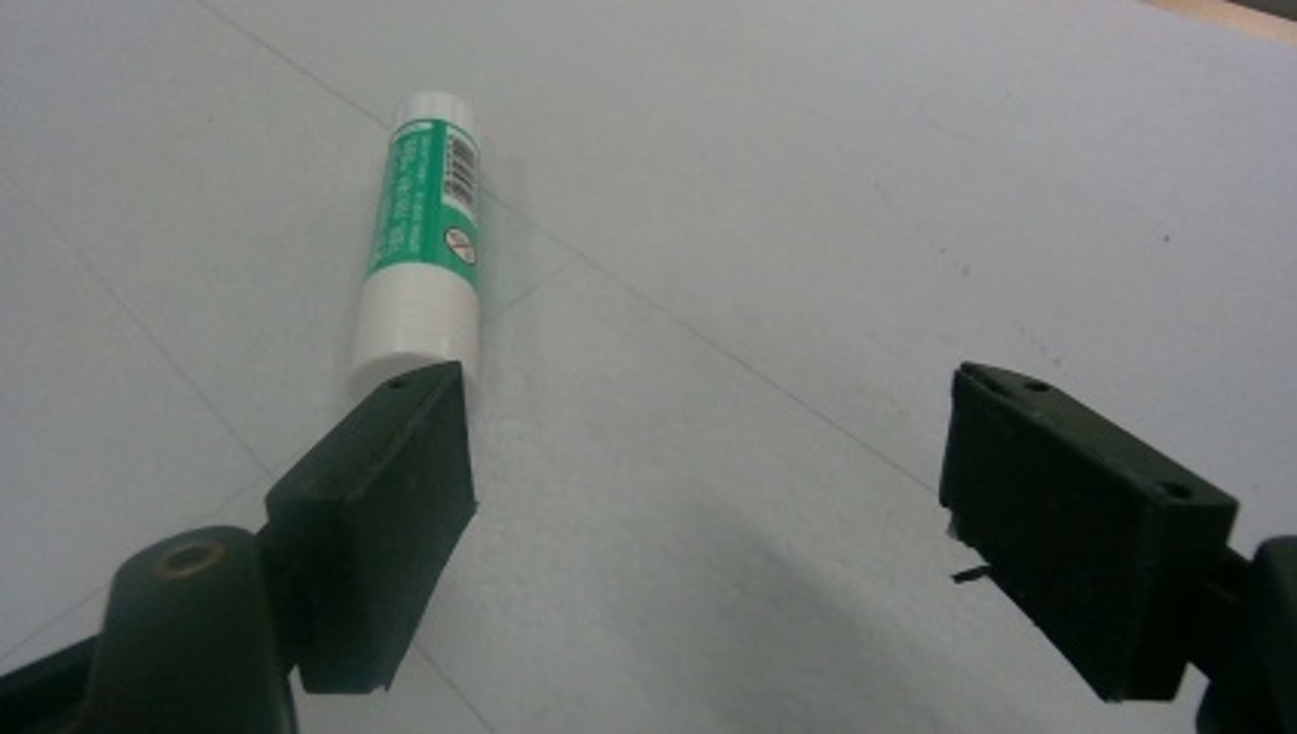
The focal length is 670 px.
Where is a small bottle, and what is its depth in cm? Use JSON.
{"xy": [417, 322], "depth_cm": 13.3}
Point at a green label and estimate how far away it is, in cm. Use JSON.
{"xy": [426, 233], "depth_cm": 14.8}
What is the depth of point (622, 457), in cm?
14.5
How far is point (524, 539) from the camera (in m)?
0.13
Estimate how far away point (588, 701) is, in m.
0.12
